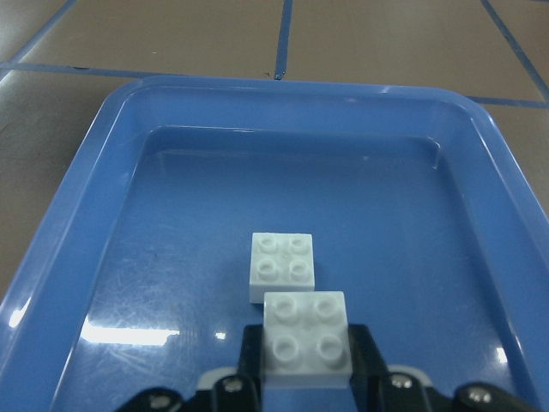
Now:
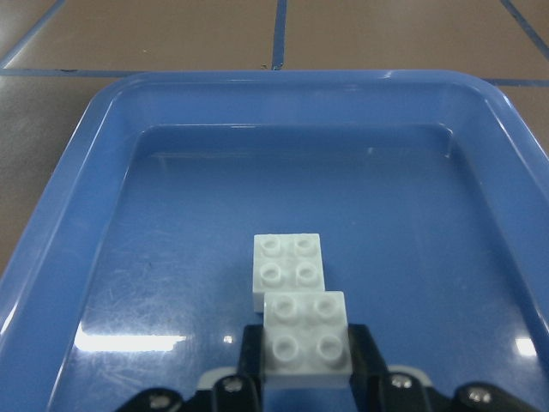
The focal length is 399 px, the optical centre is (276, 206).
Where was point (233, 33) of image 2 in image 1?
[239, 40]
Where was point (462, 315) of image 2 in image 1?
[438, 314]
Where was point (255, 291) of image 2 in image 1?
[251, 284]
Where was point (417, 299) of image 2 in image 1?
[398, 297]
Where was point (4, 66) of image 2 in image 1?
[19, 60]
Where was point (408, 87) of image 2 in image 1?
[401, 103]
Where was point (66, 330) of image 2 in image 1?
[76, 315]
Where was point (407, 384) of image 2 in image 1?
on the gripper
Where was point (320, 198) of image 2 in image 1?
[314, 202]
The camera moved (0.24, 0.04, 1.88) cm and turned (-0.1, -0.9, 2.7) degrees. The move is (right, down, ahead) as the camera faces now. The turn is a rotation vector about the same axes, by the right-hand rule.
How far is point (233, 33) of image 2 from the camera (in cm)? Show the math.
Match in image 1: (239, 40)
Lens distortion: small
Without the rotation = (239, 40) rotated by (0.1, 0.9, -2.7) degrees = (238, 41)
Shift in y = 41 - 33 = 8 px, too small to triangulate
Depth ≈ 38.0 cm
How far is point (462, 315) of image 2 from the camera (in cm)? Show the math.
Match in image 1: (438, 314)
Lens distortion: small
Without the rotation = (438, 314) rotated by (0.1, 0.9, -2.7) degrees = (450, 306)
Shift in x = 450 - 462 = -12 px
Pixels from centre = 450 - 276 = 174 px
Depth = (focal length · move right - pixels from centre · move ahead) / shift = (399 · 0.24 - 174 · 1.88) / (-12) = (95.76 - 327.12) / (-12) = -231.36 / (-12) = 19.3 cm
